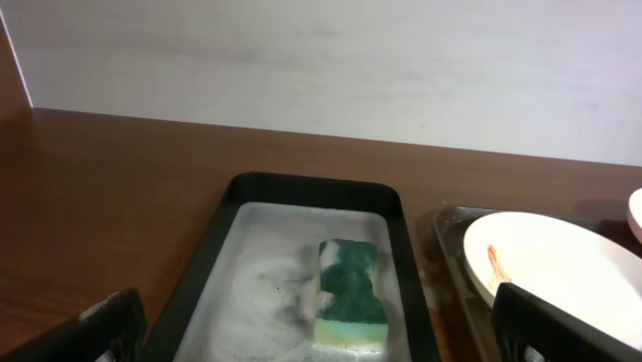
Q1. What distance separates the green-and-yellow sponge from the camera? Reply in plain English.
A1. The z-distance from the camera to the green-and-yellow sponge is 277 mm.

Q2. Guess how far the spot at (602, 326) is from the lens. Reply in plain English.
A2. The camera is separated from the spot at (602, 326) by 305 mm.

